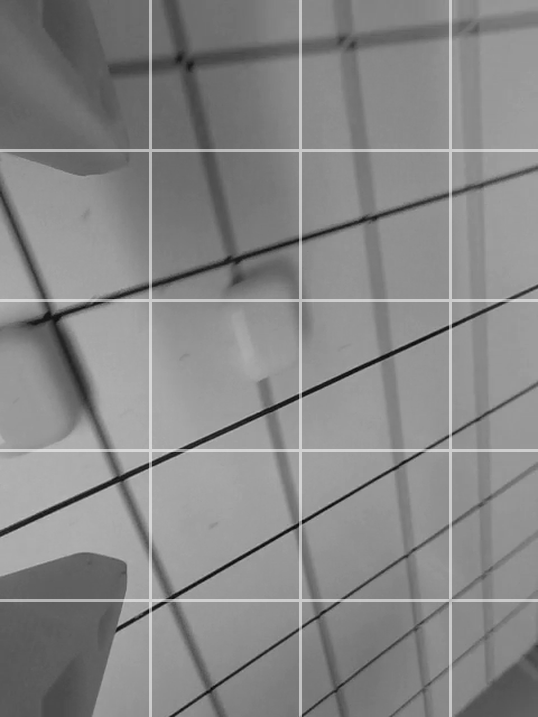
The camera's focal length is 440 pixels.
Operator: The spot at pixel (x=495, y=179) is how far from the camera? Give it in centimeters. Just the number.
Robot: 33.5
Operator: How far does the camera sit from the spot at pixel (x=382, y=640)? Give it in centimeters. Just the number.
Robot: 41.6
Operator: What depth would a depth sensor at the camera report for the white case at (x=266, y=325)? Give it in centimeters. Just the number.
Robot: 25.4
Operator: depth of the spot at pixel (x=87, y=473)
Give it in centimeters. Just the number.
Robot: 24.5
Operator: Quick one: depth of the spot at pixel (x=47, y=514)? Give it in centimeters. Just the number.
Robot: 24.0
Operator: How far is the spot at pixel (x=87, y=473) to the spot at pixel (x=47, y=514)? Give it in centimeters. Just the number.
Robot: 3.0
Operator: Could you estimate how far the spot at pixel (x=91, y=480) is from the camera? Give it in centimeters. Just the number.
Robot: 24.7
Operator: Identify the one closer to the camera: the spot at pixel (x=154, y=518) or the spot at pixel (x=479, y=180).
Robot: spot at pixel (x=154, y=518)
